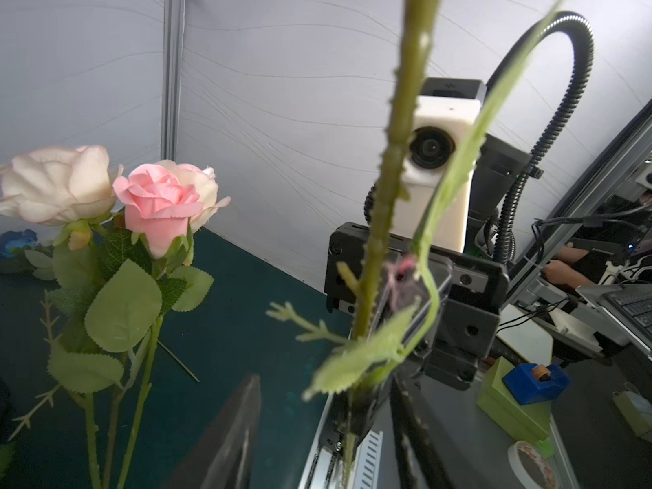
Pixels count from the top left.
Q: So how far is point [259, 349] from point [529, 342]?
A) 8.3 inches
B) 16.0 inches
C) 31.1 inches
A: C
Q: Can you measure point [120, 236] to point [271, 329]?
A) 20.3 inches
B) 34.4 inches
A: A
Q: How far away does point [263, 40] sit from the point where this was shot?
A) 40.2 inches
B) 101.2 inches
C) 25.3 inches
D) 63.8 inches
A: C
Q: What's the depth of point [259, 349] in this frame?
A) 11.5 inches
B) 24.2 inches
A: B
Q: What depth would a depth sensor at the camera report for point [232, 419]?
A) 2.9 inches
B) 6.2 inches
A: A
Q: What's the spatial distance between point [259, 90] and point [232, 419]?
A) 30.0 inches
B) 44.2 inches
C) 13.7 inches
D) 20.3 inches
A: A
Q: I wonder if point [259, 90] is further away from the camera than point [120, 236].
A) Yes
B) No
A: A
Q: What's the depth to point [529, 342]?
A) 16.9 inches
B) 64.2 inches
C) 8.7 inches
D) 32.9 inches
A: D
